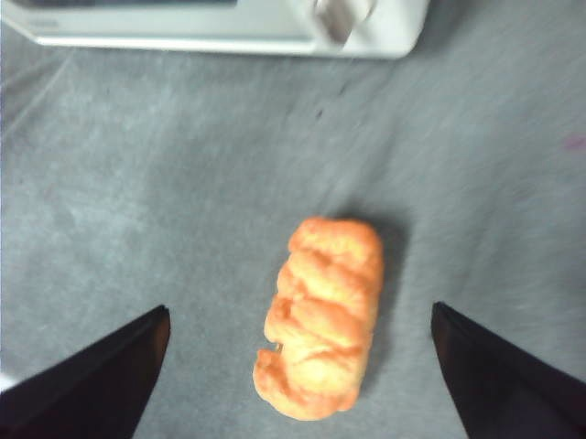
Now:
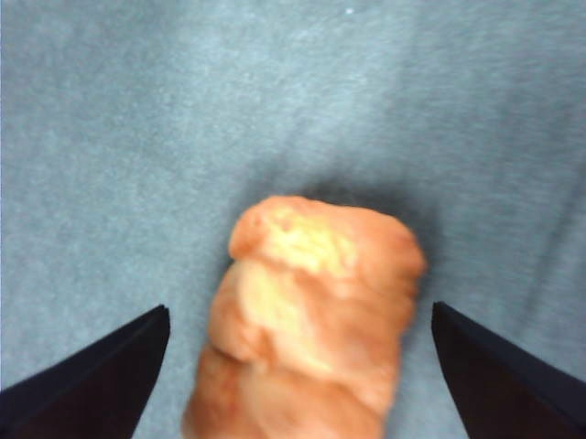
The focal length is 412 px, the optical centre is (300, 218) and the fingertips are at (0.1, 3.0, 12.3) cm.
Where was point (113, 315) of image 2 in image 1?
[236, 292]
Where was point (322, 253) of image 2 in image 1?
[328, 243]
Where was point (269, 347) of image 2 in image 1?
[303, 287]
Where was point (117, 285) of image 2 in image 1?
[239, 277]
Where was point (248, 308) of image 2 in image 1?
[293, 269]
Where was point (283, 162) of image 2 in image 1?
[322, 205]
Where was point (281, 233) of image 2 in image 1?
[310, 235]
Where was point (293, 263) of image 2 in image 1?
[315, 248]
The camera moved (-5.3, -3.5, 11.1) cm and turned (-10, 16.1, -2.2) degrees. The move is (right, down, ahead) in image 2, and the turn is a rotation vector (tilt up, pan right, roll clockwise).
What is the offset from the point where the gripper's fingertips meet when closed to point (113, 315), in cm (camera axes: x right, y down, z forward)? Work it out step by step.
In image 1: (236, 292)
Lens distortion: small
Without the rotation = (236, 292) rotated by (10, -16.1, 2.2) degrees = (109, 217)
Shift in y = 217 − 315 = -98 px
Pixels from centre = 217 − 218 = -1 px
Depth = (focal length × move down − pixels from centre × move ahead) / shift = (412 × (-3.5) − (-1) × 11.1) / (-98) = (-1442 − (-11.1)) / (-98) = -1430.9 / (-98) = 14.6 cm
Right of the camera = (x − centre x) × depth / focal length = (113 − 300) × 14.6 / 412 = -6.6 cm
Down from the camera = (y − centre y) × depth / focal length = (315 − 218) × 14.6 / 412 = 3.4 cm
From the fingertips = (right, down, depth) − fingertips = (-6.6, 3.4, 14.6) − (0.1, 3.0, 12.3) = (-6.7, 0.4, 2.3) cm
Would the fingertips close on that exact spot? no
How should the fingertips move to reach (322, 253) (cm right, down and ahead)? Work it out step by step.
In image 1: (328, 243)
Lens distortion: small
Without the rotation = (328, 243) rotated by (10, -16.1, 2.2) degrees = (211, 169)
Shift in x = 211 − 322 = -111 px
Pixels from centre = 211 − 300 = -89 px
Depth = (focal length × move right − pixels from centre × move ahead) / shift = (412 × (-5.3) − (-89) × 11.1) / (-111) = (-2183.6 − (-987.9)) / (-111) = -1195.7 / (-111) = 10.8 cm
Right of the camera = (x − centre x) × depth / focal length = (322 − 300) × 10.8 / 412 = 0.6 cm
Down from the camera = (y − centre y) × depth / focal length = (253 − 218) × 10.8 / 412 = 0.9 cm
From the fingertips = (right, down, depth) − fingertips = (0.6, 0.9, 10.8) − (0.1, 3.0, 12.3) = (0.5, -2.1, -1.5) cm
Would the fingertips close on that exact spot? no
